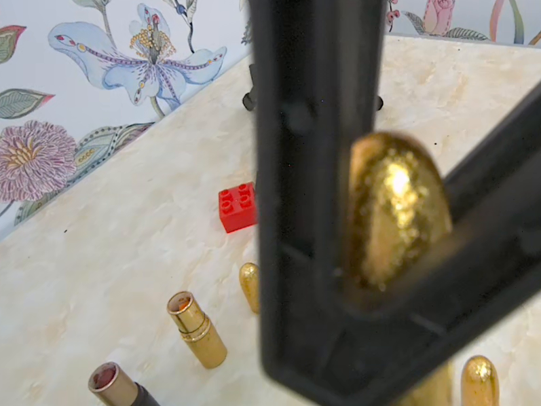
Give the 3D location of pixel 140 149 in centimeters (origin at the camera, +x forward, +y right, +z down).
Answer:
(59.4, -14.3, -6.1)

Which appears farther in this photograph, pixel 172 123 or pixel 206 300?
pixel 172 123

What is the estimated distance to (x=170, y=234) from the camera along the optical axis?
46.4 centimetres

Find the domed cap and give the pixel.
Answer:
(396, 211)

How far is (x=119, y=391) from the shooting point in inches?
11.42

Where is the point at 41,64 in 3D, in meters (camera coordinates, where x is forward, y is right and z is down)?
(0.558, -0.232, -0.140)

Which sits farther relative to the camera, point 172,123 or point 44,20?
point 172,123

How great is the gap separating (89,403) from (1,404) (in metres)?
0.067

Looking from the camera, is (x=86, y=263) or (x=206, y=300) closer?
(x=206, y=300)

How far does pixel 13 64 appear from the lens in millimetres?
541

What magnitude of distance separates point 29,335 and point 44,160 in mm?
223

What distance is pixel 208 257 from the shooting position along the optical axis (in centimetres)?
42.6

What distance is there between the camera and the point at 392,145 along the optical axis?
0.060 meters

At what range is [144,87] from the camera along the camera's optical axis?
2.139 feet

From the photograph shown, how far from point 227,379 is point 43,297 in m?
0.201

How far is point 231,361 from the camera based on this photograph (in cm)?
34.2

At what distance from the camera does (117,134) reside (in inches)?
25.11

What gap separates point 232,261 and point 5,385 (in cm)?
17.3

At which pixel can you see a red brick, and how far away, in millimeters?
(236, 207), 434 millimeters
